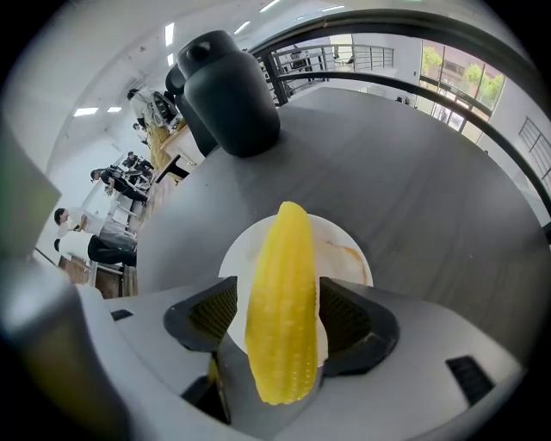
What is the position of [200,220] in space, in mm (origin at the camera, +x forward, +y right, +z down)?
(228, -143, 8)

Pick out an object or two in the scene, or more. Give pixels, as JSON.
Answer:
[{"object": "dark lidded jug", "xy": [229, 90]}, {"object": "white plate", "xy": [348, 254]}, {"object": "corn cob", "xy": [281, 257]}]

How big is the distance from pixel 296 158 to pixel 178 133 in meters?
1.532

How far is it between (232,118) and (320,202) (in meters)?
0.205

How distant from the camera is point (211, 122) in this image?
0.198 m

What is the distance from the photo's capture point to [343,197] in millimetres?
159

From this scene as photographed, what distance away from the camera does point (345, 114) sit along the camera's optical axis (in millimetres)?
231

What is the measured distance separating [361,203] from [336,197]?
33 millimetres

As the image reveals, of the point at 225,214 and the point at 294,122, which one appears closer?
the point at 225,214

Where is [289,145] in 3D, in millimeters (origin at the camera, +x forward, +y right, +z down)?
(234, 26, -137)

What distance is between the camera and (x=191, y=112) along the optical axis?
2.043 feet

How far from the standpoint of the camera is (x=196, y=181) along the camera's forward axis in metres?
0.292

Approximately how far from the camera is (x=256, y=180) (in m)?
0.222

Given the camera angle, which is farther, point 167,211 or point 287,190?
point 167,211

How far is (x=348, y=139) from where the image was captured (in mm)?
197

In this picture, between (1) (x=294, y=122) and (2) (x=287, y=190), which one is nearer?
(2) (x=287, y=190)

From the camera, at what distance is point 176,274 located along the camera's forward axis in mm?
196

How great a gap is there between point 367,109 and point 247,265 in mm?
404
